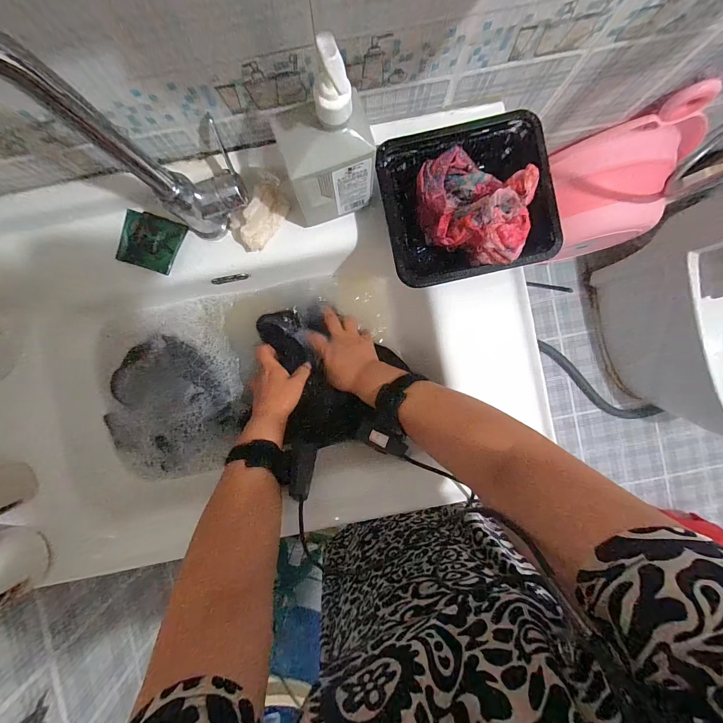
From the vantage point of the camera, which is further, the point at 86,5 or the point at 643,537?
the point at 86,5

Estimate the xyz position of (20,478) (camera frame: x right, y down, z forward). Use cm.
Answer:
(-46.2, 15.8, 43.4)

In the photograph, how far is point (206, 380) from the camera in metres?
0.517

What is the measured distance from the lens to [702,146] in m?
0.595

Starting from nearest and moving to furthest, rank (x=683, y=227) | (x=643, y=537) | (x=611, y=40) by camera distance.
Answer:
1. (x=643, y=537)
2. (x=611, y=40)
3. (x=683, y=227)

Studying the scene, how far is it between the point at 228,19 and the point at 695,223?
3.803 ft

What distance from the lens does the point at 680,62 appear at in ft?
1.298

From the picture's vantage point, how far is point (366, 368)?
446 millimetres

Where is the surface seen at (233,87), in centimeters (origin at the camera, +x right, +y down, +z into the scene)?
(-12.3, -26.5, 30.9)

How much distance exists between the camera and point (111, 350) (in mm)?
499

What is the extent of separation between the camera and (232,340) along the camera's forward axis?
1.725 ft

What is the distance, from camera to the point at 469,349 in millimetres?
495

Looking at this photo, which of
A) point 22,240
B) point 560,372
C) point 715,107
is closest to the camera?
point 22,240

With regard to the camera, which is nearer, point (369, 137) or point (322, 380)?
point (369, 137)

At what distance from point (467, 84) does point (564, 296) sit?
104.2 cm

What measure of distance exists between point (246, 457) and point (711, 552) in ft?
1.269

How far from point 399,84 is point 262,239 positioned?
23.2cm

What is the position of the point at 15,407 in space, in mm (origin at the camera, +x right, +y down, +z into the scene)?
(-479, 64, 443)

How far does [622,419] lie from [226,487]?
1.414 metres

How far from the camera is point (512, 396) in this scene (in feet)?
1.516

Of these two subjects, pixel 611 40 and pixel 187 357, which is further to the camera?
pixel 187 357

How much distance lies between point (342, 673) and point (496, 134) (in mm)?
579

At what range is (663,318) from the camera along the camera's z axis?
1010 millimetres
